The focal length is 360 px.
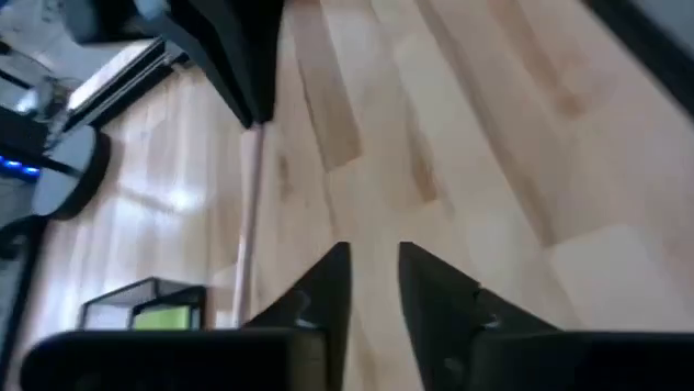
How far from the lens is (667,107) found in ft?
0.640

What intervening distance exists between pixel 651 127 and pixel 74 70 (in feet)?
15.507

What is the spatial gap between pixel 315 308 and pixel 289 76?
1.170 feet

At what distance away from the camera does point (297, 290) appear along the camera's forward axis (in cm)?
7.2

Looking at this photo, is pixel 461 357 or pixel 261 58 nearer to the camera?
pixel 461 357

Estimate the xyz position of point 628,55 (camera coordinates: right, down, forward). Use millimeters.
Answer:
(173, -86, 215)

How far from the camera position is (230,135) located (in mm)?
399

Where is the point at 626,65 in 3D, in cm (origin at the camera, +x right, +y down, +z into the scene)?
(17.0, -7.9, 21.4)

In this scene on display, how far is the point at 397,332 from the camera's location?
0.742 feet

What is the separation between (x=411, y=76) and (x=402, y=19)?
0.232 feet

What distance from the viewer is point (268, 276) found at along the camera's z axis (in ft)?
0.977

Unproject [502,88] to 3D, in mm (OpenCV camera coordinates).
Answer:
(110, -76, 251)

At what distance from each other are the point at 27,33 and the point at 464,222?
20.111 ft

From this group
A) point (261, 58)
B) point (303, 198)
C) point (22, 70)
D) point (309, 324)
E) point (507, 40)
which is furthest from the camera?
point (22, 70)

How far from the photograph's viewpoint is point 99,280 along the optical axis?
42.7cm

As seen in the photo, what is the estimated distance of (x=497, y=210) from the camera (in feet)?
0.729

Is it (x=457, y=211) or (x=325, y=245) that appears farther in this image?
(x=325, y=245)

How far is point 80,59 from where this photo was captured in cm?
363.3

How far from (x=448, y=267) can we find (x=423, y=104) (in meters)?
0.217

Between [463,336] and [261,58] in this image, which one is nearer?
[463,336]

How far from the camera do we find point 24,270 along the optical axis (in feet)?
1.696

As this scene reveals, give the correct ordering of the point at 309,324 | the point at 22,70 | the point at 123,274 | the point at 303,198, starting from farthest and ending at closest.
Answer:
the point at 22,70 > the point at 123,274 > the point at 303,198 > the point at 309,324

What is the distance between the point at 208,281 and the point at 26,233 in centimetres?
42.3
